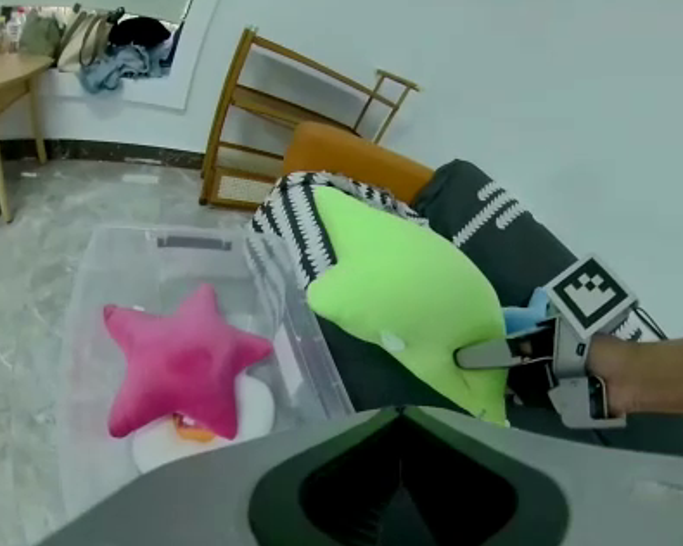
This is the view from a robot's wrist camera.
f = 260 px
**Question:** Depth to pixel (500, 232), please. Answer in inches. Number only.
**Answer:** 30.7

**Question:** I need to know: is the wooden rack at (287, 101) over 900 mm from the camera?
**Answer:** yes

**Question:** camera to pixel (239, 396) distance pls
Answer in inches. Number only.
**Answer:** 23.3

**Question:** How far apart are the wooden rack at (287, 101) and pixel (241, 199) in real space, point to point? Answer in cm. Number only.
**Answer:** 52.6

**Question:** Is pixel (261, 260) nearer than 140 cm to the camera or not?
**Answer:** yes

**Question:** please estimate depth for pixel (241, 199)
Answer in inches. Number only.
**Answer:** 44.2

